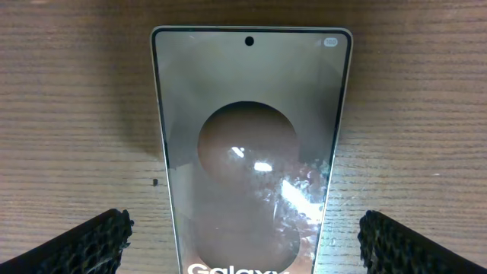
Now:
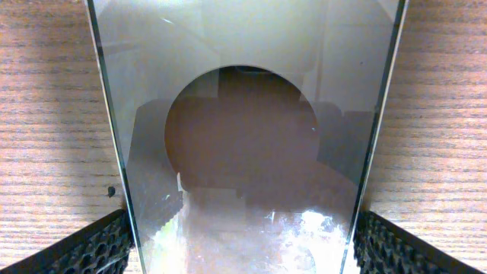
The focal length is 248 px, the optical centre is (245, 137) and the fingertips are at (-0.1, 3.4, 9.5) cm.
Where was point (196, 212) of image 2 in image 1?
[216, 196]
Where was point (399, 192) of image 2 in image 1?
[359, 184]
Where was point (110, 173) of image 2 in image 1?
[156, 169]
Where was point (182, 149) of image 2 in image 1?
[207, 153]
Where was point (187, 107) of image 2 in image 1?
[211, 126]
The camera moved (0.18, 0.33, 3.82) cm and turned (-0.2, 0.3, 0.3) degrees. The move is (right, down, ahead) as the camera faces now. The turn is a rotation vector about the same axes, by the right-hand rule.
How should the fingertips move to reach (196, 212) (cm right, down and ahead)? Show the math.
Same point in image 1: (216, 196)
Lens distortion: small
Corrected for the turn = (216, 196) rotated by (0.2, -0.3, -0.3) degrees = (215, 195)
Shift in x = 215 - 196 = 19 px
Pixels from centre = 215 - 245 = -30 px
Depth = (focal length * move right - pixels from centre * move ahead) / shift = (248 * 0.18 - (-30) * 3.82) / 19 = (44.64 - (-114.6)) / 19 = 159.24 / 19 = 8.4 cm
Right of the camera = (x - centre x) * depth / focal length = (196 - 245) * 8.4 / 248 = -1.7 cm
Down from the camera = (y - centre y) * depth / focal length = (212 - 137) * 8.4 / 248 = 2.5 cm
From the fingertips = (right, down, depth) - fingertips = (-1.7, 2.5, 8.4) - (-0.1, 3.4, 9.5) = (-1.6, -0.9, -1.1) cm
Between the fingers? maybe
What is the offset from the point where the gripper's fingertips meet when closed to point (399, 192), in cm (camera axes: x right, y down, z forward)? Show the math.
Same point in image 1: (359, 184)
Lens distortion: small
Corrected for the turn = (359, 184) rotated by (0.2, -0.3, -0.3) degrees = (358, 182)
Shift in x = 358 - 399 = -41 px
Pixels from centre = 358 - 245 = 113 px
Depth = (focal length * move right - pixels from centre * move ahead) / shift = (248 * 0.18 - 113 * 3.82) / (-41) = (44.64 - 431.66) / (-41) = -387.02 / (-41) = 9.4 cm
Right of the camera = (x - centre x) * depth / focal length = (399 - 245) * 9.4 / 248 = 5.8 cm
Down from the camera = (y - centre y) * depth / focal length = (192 - 137) * 9.4 / 248 = 2.1 cm
From the fingertips = (right, down, depth) - fingertips = (5.8, 2.1, 9.4) - (-0.1, 3.4, 9.5) = (5.9, -1.3, -0.1) cm
Between the fingers? no
